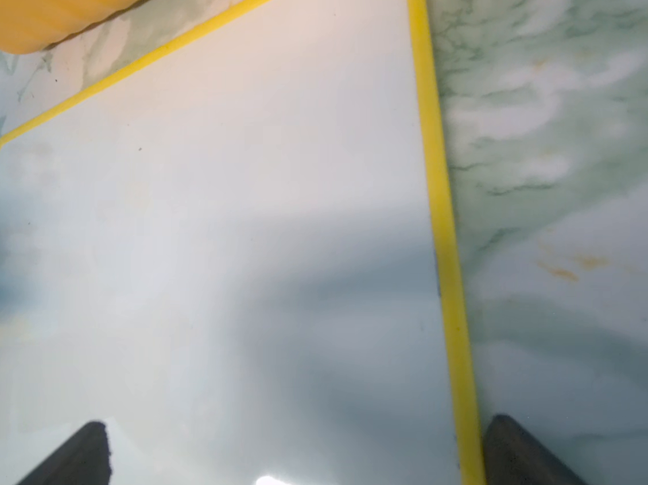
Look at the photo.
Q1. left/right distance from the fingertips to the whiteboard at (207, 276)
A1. left by 29 mm

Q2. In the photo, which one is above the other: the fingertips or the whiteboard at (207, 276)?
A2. the whiteboard at (207, 276)

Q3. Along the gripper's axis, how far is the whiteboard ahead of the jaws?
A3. roughly 64 mm

